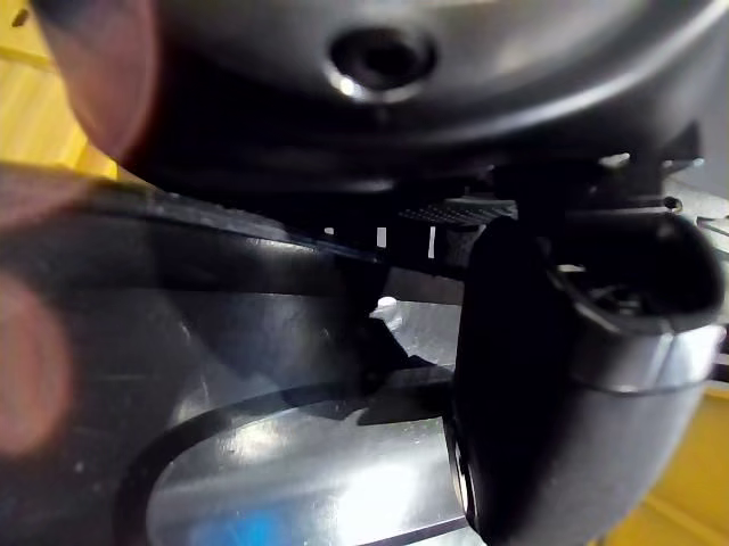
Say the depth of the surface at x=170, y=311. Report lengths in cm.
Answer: 8.3
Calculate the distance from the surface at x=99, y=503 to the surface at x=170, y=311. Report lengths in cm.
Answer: 4.6
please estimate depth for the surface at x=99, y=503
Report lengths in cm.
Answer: 7.8
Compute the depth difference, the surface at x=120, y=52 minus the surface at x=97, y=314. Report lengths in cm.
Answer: -3.1
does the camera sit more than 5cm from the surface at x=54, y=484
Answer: yes
